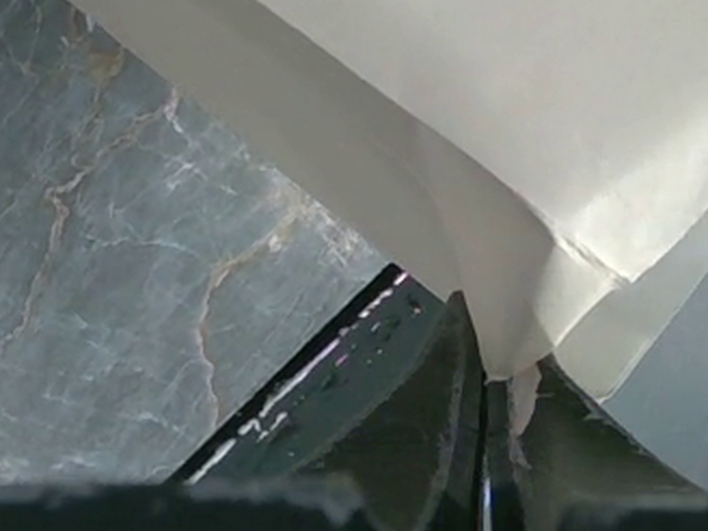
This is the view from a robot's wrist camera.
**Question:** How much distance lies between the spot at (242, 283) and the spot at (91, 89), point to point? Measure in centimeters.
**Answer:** 9.2 cm

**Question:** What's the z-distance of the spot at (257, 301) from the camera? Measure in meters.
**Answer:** 0.378 m

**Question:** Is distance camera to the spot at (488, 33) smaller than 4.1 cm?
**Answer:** no

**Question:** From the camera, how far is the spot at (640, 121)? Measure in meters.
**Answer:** 0.094 m

